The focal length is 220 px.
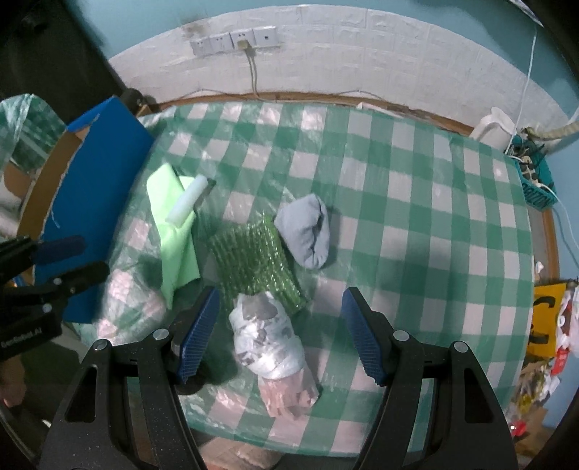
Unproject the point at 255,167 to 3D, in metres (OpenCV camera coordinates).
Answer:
(-0.029, -0.080, 0.259)

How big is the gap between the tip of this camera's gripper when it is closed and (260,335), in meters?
0.054

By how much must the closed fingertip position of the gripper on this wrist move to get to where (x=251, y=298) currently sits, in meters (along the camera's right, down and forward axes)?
(-0.024, 0.017, 0.050)

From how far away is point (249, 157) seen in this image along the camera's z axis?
0.263 meters

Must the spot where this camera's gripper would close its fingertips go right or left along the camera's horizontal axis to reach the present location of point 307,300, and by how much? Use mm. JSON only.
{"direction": "right", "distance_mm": 26}

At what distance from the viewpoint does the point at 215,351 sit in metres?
0.194

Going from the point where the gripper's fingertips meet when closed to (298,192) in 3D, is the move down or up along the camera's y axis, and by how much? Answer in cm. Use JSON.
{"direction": "up", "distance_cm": 8.2}

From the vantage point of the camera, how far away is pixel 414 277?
0.200 meters

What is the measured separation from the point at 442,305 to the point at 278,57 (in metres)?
0.832

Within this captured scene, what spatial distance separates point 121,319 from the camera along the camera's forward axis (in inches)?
8.10

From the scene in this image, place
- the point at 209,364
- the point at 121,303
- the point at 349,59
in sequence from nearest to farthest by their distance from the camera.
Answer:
1. the point at 209,364
2. the point at 121,303
3. the point at 349,59

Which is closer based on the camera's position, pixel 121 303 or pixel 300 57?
pixel 121 303

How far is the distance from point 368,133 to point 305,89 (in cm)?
65.3

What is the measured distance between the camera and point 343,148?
0.243 meters

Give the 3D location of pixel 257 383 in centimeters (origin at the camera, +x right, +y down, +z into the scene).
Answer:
(-2.1, 14.1, 17.6)

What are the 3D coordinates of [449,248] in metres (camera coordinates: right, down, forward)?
(0.192, 0.016, 0.200)

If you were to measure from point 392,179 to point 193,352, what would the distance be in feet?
0.828

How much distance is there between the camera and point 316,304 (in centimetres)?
20.7

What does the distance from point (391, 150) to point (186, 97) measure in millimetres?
1002

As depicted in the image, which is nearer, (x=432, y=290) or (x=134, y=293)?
(x=432, y=290)

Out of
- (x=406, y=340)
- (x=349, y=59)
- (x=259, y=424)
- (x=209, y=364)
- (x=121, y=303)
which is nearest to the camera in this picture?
(x=406, y=340)

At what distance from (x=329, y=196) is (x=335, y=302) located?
0.112 m

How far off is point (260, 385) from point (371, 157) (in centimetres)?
26.7

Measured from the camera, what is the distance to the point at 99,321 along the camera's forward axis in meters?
0.203

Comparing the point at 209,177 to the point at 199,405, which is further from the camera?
the point at 209,177

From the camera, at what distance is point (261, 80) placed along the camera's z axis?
2.360 feet

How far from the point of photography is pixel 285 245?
0.221 m
